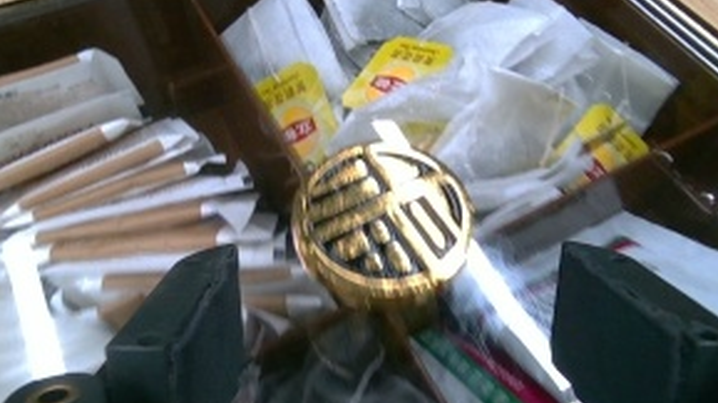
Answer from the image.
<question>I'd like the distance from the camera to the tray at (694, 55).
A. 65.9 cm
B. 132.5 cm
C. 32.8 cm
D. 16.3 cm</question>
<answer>D.</answer>
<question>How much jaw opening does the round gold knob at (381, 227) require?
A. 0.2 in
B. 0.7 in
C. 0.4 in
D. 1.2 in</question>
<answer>D.</answer>
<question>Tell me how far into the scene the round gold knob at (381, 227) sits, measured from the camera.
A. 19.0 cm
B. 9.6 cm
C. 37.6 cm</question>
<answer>B.</answer>
